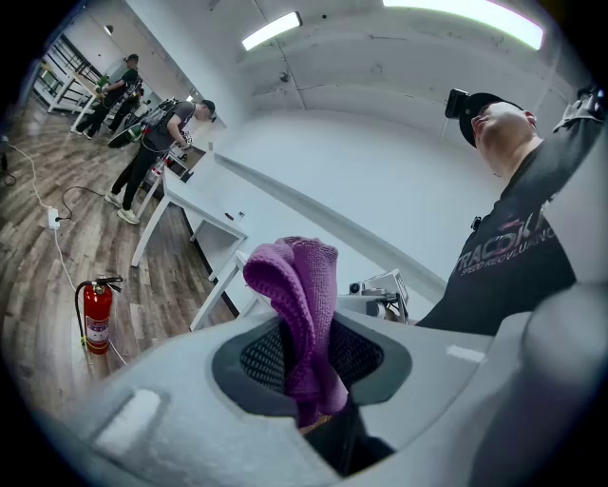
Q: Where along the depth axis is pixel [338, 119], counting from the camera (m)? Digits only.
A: 1.640
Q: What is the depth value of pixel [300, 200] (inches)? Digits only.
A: 57.9
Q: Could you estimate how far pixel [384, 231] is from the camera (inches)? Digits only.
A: 40.0
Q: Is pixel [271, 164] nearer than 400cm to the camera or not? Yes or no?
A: Yes
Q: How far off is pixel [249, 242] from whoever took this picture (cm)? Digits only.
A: 150.7
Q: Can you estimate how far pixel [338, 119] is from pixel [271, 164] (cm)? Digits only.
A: 115.0
